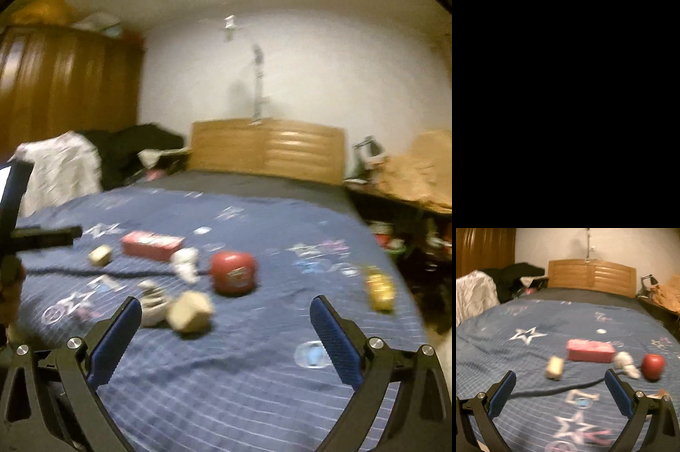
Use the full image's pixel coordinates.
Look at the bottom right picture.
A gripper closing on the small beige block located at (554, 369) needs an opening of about 0.039 m.
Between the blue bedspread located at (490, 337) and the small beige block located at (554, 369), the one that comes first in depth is the small beige block.
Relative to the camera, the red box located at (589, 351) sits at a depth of 0.288 m.
